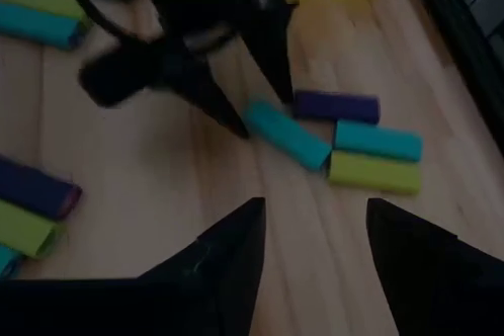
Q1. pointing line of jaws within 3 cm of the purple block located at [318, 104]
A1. Yes

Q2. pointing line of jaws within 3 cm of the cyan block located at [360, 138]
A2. No

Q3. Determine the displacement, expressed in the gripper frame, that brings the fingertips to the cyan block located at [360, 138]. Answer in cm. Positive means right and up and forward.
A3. (5.1, -2.7, 16.8)

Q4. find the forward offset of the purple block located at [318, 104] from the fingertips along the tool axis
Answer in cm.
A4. 18.5

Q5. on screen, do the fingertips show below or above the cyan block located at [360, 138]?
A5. Below

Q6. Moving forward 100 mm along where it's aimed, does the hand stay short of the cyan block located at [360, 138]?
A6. Yes

